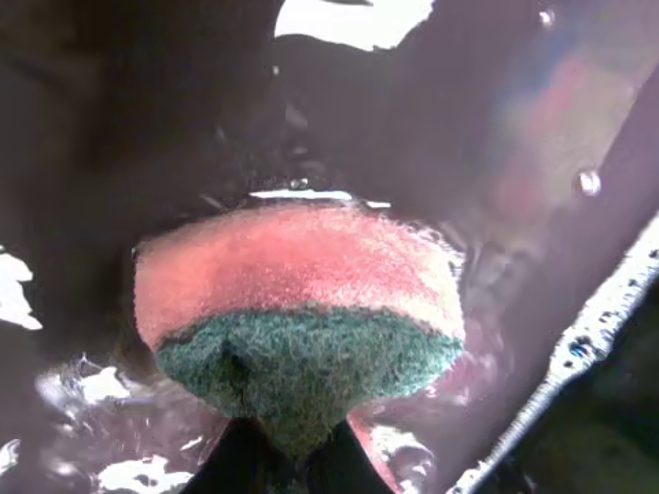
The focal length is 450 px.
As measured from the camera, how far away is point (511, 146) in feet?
0.26

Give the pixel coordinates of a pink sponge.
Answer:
(299, 309)

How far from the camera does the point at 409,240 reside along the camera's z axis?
0.253 feet

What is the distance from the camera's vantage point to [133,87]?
0.06 m

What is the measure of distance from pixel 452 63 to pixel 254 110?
3.2 cm

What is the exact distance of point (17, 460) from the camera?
0.08 m

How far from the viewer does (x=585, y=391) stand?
10.8 centimetres

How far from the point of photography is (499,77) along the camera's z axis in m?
0.07

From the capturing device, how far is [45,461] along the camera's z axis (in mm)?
84

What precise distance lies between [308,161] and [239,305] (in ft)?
0.08

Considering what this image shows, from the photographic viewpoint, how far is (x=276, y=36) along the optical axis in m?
0.06

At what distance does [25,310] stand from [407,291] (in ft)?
0.20

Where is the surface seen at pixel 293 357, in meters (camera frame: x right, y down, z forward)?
(-0.005, 0.016, 0.063)

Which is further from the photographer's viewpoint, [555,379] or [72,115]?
[555,379]

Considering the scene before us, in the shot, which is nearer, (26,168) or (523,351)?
(26,168)

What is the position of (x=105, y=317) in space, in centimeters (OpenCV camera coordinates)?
(-3.8, 1.2, 7.3)

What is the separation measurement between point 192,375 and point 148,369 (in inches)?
0.84

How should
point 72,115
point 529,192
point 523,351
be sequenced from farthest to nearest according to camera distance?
1. point 523,351
2. point 529,192
3. point 72,115
